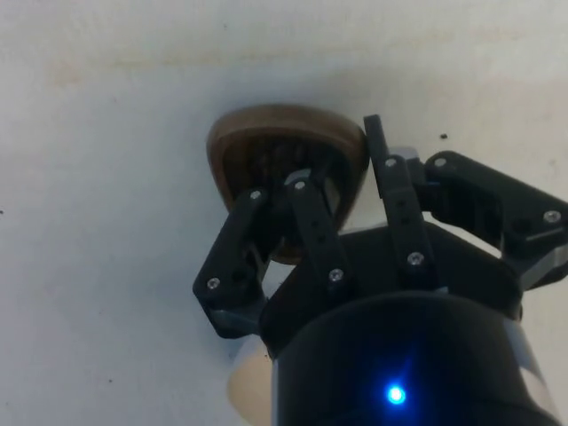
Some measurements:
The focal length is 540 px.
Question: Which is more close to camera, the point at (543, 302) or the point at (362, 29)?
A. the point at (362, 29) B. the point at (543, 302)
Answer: A.

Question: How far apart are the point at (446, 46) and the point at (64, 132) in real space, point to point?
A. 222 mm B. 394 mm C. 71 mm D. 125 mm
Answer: A.

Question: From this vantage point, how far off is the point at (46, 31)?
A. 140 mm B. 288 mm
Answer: B.

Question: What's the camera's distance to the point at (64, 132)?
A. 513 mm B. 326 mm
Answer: B.

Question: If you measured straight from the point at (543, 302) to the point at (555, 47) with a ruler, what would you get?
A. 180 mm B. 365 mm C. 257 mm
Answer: A.

